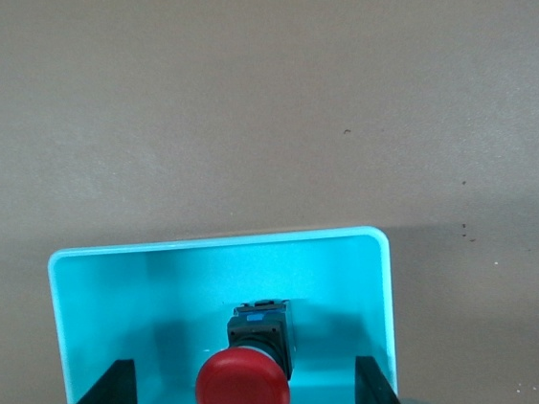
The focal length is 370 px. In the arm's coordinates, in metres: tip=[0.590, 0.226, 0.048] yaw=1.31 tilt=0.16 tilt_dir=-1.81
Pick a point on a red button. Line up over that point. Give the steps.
Red button: pixel (241, 385)
Where the gripper would land: (247, 366)
Error right in the picture ≈ 0.004 m
Error up in the picture ≈ 0.006 m (measured in the arm's xy plane; from this camera angle, the point appears below the landing spot)
Picture right, in the arm's axes = (cos(yaw), sin(yaw)) = (cos(1.31), sin(1.31)) = (0.258, 0.966)
Picture up, in the arm's axes = (-sin(yaw), cos(yaw)) = (-0.966, 0.258)
Move = error right × picture right + error up × picture up = 0.004 × (0.258, 0.966) + 0.006 × (-0.966, 0.258) = (-0.005, 0.005) m
Target = tip + move = (0.590, 0.226) + (-0.005, 0.005) = (0.585, 0.231) m
Distance to move = √((-0.005)² + 0.005²) = 0.007 m
Lined up to begin with (within 0.02 m)? 0.007 < 0.02, so yes
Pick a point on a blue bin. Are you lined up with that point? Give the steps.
Blue bin: pixel (154, 303)
Where the gripper would land: (247, 366)
Error right in the picture ≈ -0.067 m
Error up in the picture ≈ 0.012 m
Picture right, in the arm's axes = (cos(yaw), sin(yaw)) = (cos(1.31), sin(1.31)) = (0.258, 0.966)
Picture up, in the arm's axes = (-sin(yaw), cos(yaw)) = (-0.966, 0.258)
Move = error right × picture right + error up × picture up = -0.067 × (0.258, 0.966) + 0.012 × (-0.966, 0.258) = (-0.029, -0.062) m
Target = tip + move = (0.590, 0.226) + (-0.029, -0.062) = (0.561, 0.164) m
Distance to move = √((-0.029)² + (-0.062)²) = 0.068 m
Lined up (within 0.02 m)? 0.068 ≥ 0.02, so no
